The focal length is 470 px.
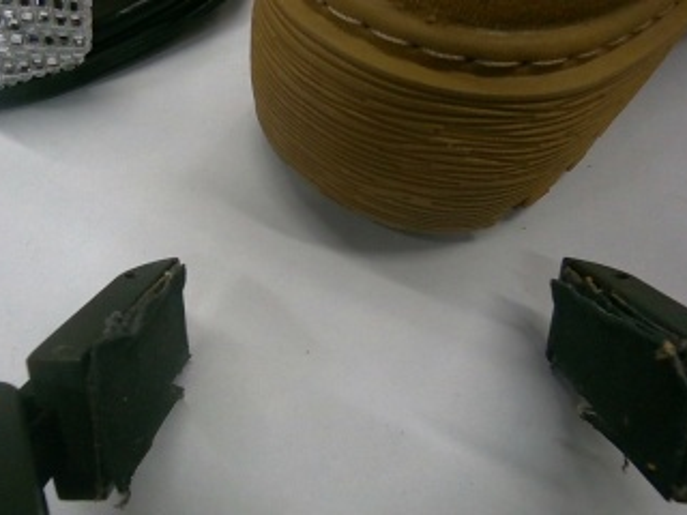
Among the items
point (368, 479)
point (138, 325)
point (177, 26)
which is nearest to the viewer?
point (138, 325)

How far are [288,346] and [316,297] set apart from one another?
0.014 meters

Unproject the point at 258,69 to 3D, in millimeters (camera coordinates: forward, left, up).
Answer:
(100, 18, 41)

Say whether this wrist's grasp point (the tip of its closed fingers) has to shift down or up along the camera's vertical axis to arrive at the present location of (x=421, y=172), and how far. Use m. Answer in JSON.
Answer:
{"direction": "up", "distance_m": 0.022}

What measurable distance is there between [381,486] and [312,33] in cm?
8.5

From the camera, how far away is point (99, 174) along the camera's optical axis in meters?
0.125

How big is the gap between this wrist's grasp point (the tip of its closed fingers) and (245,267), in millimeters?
29

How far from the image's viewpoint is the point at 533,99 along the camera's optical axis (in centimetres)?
7.7

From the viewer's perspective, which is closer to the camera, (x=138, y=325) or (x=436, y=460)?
(x=138, y=325)

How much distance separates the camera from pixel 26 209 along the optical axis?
0.119m

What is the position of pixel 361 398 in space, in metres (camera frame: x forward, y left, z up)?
(0.100, -0.004, -0.030)

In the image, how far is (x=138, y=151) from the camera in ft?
0.426

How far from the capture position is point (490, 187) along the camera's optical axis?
0.092 metres

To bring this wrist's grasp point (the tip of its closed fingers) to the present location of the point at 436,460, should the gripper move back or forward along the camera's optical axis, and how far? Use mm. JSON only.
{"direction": "back", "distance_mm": 18}

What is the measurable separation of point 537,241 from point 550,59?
55 mm

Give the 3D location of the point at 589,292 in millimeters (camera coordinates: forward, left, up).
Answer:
(78, -41, -6)

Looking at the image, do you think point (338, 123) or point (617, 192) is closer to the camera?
point (338, 123)

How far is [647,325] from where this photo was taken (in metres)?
0.068

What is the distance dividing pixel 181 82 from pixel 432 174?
96mm

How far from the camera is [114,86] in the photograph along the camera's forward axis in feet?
0.466

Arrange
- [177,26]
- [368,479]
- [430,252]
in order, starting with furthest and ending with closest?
1. [177,26]
2. [430,252]
3. [368,479]

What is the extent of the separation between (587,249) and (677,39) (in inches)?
1.93

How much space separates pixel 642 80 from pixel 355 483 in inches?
3.86

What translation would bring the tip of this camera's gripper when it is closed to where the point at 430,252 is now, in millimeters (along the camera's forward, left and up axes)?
(5, -17, 8)

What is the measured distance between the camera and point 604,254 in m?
0.119

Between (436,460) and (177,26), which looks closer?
(436,460)

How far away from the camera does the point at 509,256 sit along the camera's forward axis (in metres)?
0.117
